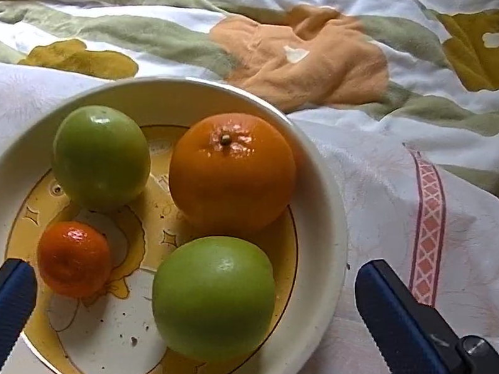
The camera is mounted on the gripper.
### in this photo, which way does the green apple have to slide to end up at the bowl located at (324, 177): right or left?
right

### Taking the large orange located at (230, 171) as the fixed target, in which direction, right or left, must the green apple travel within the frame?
right

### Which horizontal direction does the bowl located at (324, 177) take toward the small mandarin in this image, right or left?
left

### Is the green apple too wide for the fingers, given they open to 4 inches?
no

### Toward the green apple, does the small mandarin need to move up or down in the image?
up

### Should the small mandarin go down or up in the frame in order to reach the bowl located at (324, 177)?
up

